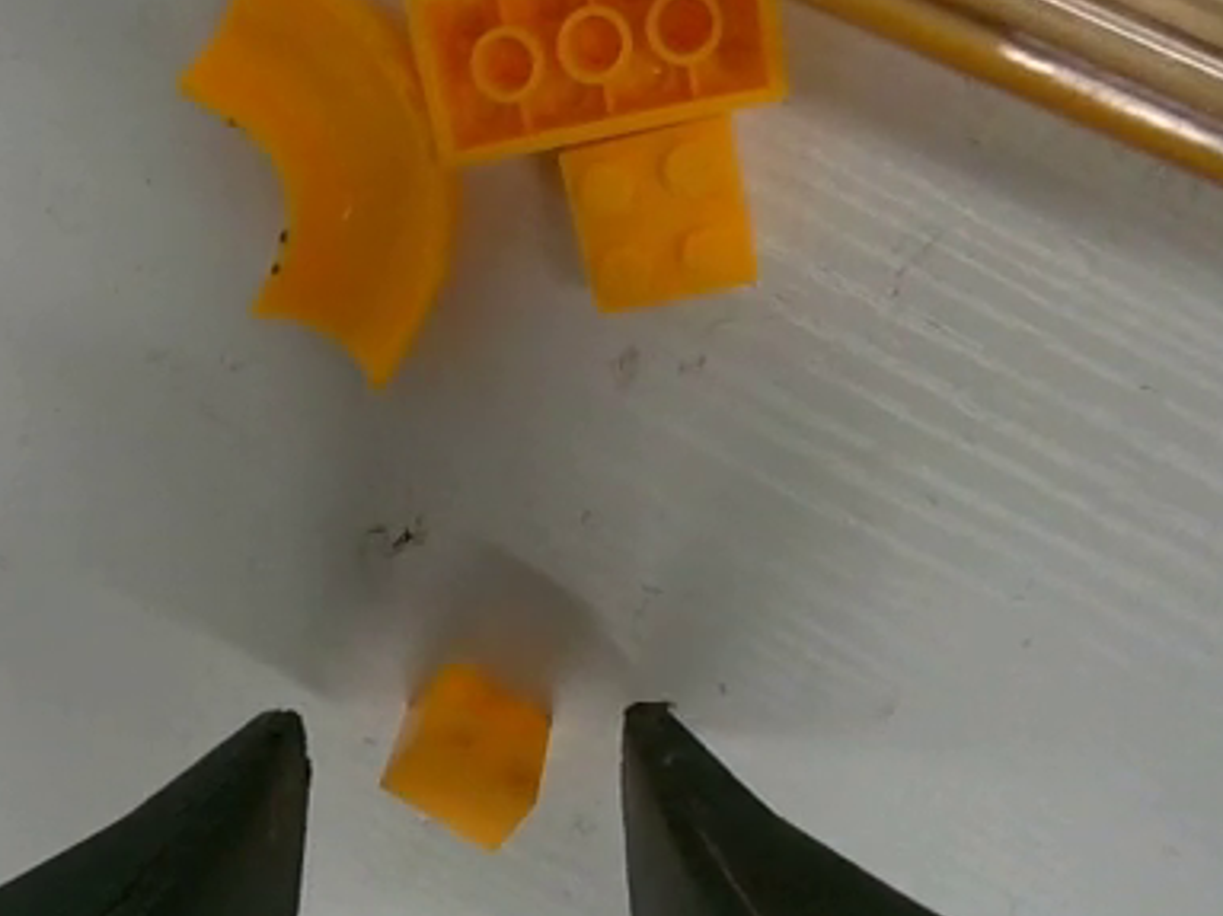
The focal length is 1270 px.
- Counting items across the picture from one side, which side, left or right, should you count from for the small orange cube lego seen at 467,748 to be counted before the small brick seen at 659,212?
- left
- If the arm picks up objects in order from the left of the image to the right, which does it grab first, the small brick seen at 659,212 or the small orange cube lego seen at 467,748?
- the small orange cube lego
